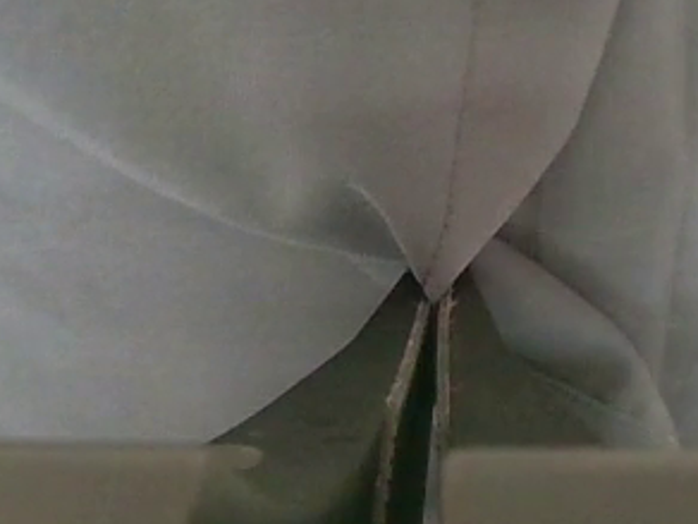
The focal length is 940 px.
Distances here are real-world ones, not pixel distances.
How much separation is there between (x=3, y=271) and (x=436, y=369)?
3.66 inches

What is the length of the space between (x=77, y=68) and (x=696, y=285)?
10.4 centimetres

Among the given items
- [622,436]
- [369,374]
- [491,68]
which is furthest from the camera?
[622,436]

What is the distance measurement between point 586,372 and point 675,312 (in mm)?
19

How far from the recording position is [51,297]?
0.172m

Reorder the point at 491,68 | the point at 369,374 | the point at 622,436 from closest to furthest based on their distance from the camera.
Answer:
the point at 369,374 < the point at 491,68 < the point at 622,436

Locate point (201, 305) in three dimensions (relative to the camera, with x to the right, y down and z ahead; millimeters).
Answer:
(-25, 7, 167)

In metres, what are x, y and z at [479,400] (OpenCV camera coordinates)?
(0.013, 0.013, 0.092)

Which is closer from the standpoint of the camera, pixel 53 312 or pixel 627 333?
pixel 627 333

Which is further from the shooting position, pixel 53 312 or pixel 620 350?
pixel 53 312

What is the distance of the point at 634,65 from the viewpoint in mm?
133

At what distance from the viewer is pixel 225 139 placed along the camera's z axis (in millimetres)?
147

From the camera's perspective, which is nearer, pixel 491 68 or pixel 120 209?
pixel 491 68

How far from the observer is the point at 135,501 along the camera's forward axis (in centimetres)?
3.5

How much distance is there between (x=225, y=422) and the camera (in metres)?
0.177

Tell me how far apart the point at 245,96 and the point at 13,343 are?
69 mm

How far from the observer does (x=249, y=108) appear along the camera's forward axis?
0.143 meters

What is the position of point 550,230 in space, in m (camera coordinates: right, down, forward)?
(0.032, -0.005, 0.146)

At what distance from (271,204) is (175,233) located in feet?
0.063

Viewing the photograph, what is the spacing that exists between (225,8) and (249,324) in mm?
56

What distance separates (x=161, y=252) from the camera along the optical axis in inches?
6.44

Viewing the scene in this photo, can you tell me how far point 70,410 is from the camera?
183 millimetres

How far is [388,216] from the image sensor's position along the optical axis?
144mm
